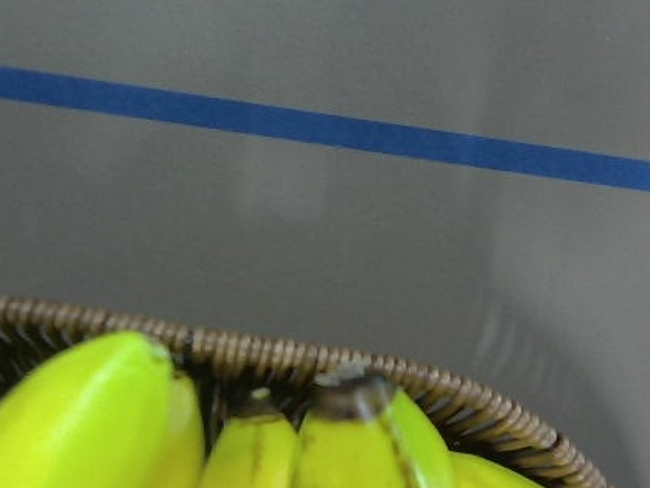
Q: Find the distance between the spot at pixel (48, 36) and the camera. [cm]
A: 22.3 centimetres
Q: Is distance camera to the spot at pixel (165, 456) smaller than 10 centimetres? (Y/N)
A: N
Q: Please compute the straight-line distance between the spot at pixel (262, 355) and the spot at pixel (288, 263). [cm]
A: 4.7 centimetres
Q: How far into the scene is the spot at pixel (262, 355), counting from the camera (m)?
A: 0.199 metres
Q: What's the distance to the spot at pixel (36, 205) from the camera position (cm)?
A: 23.2 centimetres
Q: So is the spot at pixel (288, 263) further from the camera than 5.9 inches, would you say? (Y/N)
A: Y
